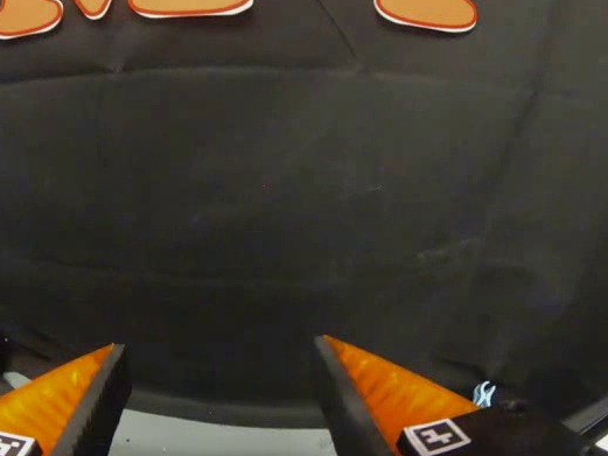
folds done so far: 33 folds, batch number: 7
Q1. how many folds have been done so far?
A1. 33 folds have been done so far.

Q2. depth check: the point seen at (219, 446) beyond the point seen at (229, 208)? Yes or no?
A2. yes

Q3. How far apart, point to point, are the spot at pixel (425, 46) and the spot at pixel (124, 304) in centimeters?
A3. 73.8

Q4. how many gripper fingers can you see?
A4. there are two gripper fingers.

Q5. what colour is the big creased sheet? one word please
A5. black

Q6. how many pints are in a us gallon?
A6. there are 8 pints in a us gallon.

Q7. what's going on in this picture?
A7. a two-fingered gripper is held over a dark, slightly creased sheet, with some flat cutout-like shapes along the top edge.

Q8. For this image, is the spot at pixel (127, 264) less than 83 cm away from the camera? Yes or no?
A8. yes

